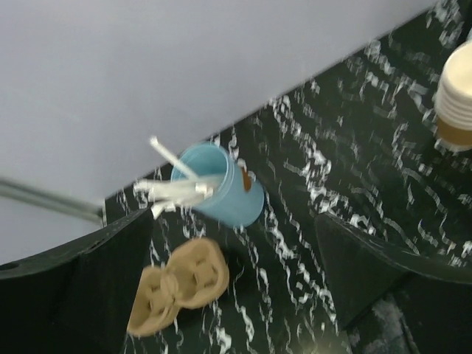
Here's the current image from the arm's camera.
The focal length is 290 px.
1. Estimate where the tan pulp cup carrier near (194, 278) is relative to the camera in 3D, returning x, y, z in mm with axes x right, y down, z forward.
(-80, 184, 536)
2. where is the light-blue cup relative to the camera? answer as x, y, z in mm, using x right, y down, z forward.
(0, 46, 487)
